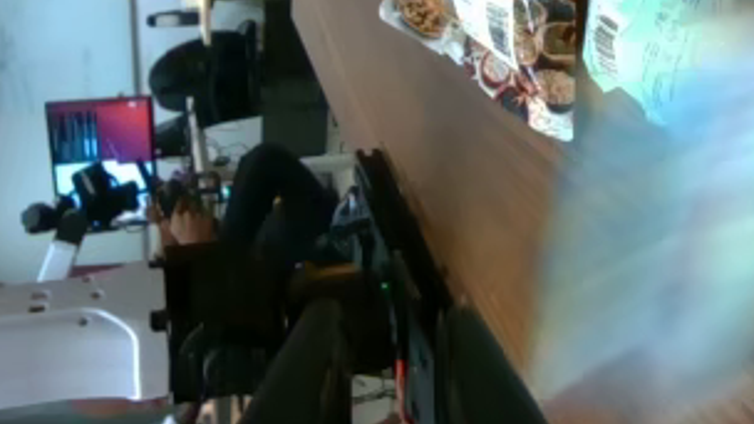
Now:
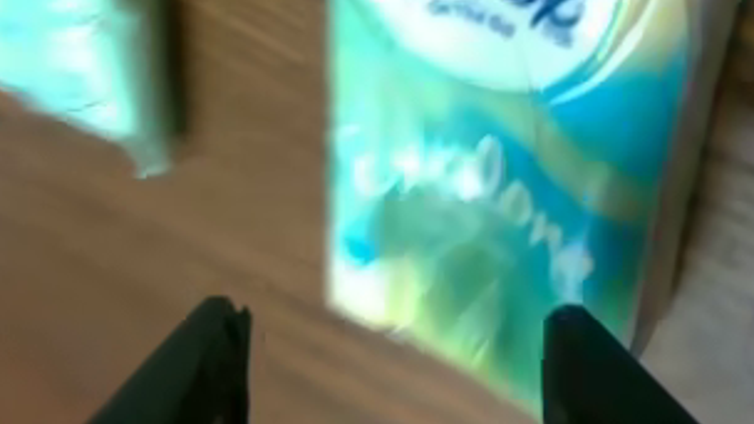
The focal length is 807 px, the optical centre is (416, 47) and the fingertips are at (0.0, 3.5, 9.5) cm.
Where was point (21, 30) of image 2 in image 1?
[659, 55]
